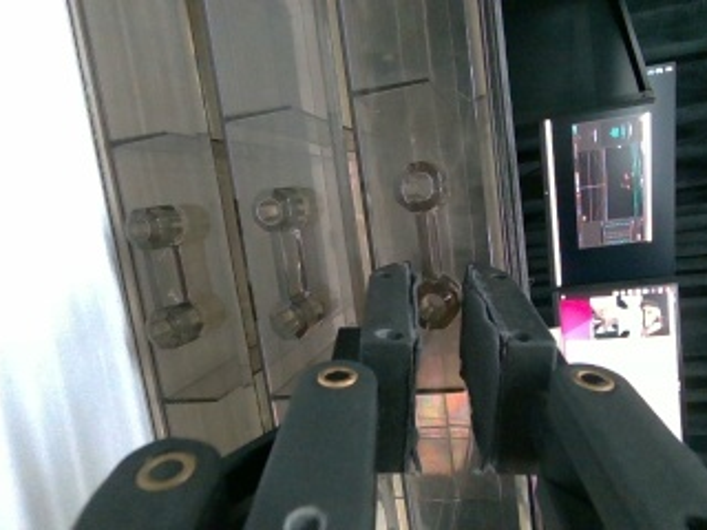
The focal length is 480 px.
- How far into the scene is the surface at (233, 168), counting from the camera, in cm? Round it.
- About 10 centimeters.
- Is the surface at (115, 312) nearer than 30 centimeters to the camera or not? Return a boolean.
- true
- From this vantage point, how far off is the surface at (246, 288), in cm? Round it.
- 10 centimeters from the camera.
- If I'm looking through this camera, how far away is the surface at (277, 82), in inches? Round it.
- About 4 inches from the camera.
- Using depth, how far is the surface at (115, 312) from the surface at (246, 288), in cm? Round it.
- About 5 centimeters, straight-line.
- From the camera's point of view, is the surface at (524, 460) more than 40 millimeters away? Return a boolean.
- true
